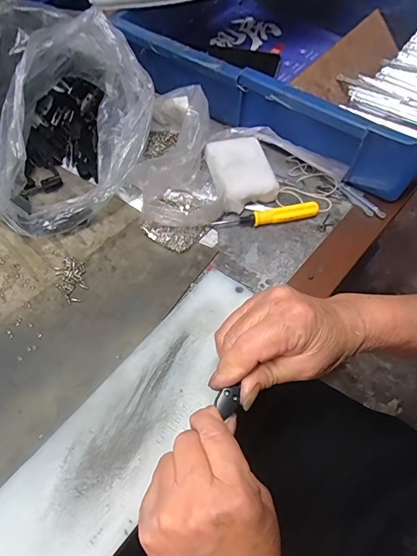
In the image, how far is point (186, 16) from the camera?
59.2 cm

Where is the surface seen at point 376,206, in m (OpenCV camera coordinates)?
(0.173, -0.070, 0.427)

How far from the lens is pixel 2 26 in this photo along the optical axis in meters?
0.398

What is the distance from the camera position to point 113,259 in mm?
382

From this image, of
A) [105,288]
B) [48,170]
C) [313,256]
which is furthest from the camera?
[48,170]

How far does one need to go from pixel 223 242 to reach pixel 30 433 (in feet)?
0.848

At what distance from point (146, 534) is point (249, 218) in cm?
31.0

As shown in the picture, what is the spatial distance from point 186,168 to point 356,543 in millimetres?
367

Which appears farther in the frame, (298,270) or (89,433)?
(298,270)

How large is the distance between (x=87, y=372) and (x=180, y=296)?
0.114 metres

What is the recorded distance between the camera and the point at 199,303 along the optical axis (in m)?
0.347

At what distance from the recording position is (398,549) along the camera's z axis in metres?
0.217

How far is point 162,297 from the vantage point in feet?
1.173

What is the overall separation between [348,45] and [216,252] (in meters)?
0.334

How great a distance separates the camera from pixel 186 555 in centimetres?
17.3

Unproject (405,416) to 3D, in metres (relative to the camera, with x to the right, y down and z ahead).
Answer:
(0.476, 0.345, 0.929)

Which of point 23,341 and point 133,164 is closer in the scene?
point 23,341

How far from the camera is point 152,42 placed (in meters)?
0.474

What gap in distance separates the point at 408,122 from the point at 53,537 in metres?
0.514

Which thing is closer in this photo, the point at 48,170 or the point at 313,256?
the point at 313,256

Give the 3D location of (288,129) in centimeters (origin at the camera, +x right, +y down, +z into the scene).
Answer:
(8.4, -15.8, 44.6)

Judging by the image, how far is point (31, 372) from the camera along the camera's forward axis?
0.304 meters

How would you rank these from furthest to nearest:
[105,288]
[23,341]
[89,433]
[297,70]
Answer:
[297,70], [105,288], [23,341], [89,433]
